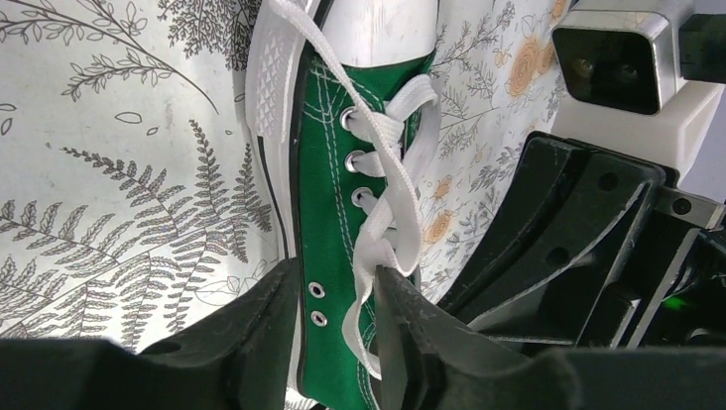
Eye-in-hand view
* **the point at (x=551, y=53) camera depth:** 0.37m
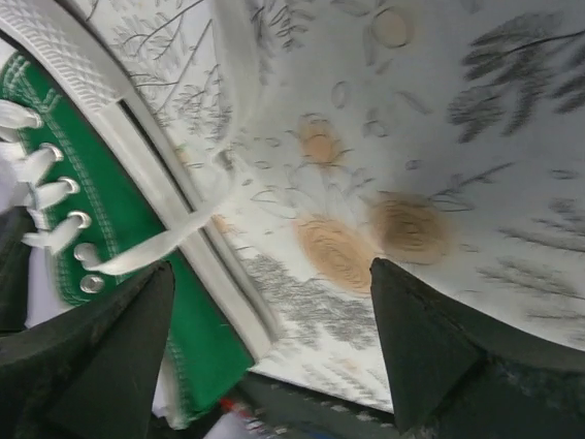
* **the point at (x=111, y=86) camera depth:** 0.18m
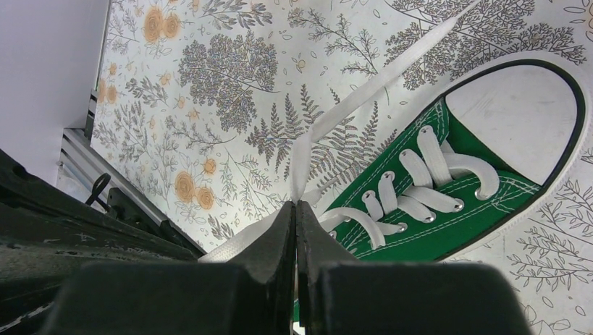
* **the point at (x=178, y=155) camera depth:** 0.40m
